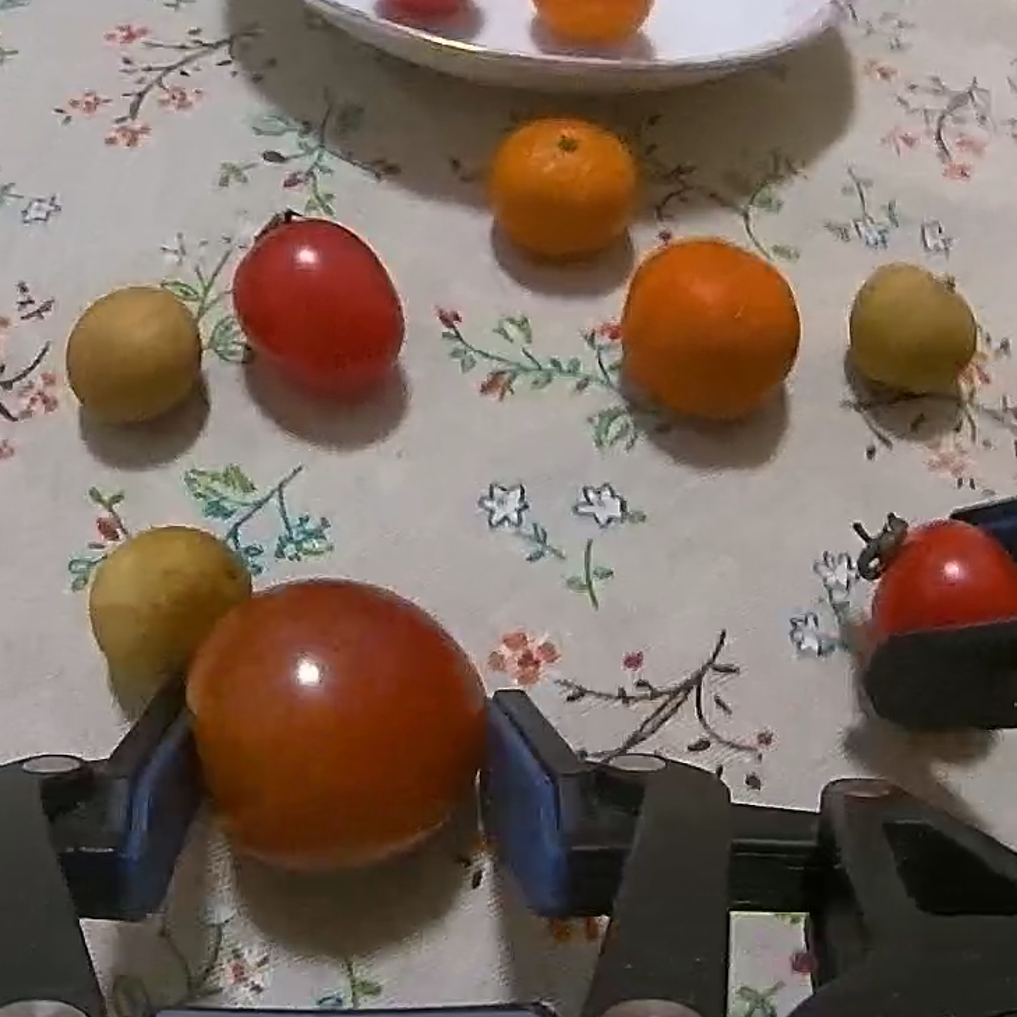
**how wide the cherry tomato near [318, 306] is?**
3.4 cm

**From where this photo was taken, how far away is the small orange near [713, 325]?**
18.5 cm

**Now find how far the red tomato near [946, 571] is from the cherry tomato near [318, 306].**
11.9 cm

